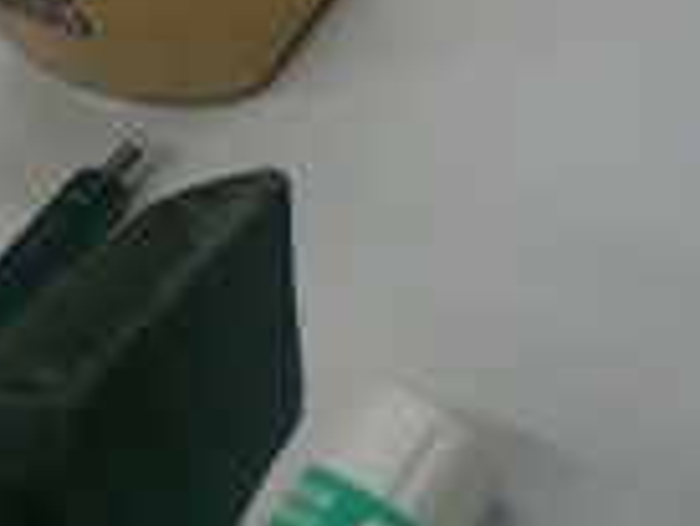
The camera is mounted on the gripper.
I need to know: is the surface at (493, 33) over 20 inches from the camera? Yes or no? no
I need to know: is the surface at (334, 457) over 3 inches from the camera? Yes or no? yes
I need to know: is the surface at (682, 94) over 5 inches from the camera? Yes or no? yes
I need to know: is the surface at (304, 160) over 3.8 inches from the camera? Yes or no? yes
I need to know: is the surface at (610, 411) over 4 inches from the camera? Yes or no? yes
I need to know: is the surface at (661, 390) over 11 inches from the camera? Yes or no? no
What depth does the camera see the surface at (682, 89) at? 8.0 inches
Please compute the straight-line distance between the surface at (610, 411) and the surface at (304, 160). 3.4 inches
